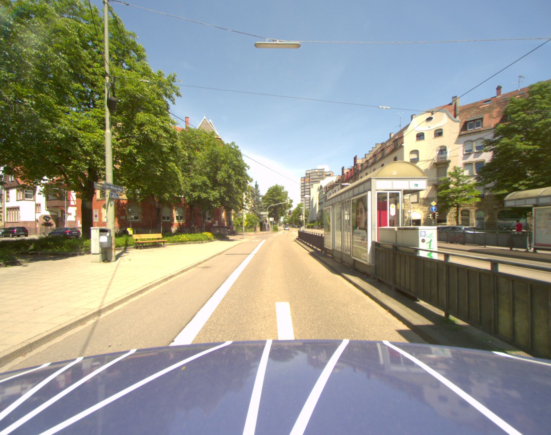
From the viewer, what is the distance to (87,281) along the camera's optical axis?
6163mm

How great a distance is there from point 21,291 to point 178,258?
5866 millimetres

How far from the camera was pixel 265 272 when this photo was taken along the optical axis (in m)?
7.90

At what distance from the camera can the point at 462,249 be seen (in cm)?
1329

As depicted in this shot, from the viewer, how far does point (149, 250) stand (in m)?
13.3

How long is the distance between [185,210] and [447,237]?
1330 inches

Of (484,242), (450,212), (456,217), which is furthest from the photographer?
(450,212)

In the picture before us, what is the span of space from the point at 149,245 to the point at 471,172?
4368 centimetres

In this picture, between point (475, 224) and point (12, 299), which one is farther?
point (475, 224)

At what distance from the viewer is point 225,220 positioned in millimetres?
43207

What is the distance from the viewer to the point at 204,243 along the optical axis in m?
17.8

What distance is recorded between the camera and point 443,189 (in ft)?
121

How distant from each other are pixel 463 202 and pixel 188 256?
117 ft

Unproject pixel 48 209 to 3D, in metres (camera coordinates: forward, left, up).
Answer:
(40.23, 41.34, 1.42)

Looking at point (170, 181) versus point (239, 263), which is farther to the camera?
point (170, 181)

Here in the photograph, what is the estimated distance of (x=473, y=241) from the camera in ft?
46.4

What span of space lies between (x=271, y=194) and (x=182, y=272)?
5375cm

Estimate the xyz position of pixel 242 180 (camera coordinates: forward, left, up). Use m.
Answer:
(21.56, 3.19, 3.49)

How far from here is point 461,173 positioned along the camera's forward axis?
117ft

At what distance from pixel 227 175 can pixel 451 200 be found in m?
31.4

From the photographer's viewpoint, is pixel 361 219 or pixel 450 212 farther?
pixel 450 212

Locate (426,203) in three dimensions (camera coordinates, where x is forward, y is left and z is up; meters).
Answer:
(38.10, -24.78, 2.25)

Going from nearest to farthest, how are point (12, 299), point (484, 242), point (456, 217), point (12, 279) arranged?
point (12, 299) < point (12, 279) < point (484, 242) < point (456, 217)
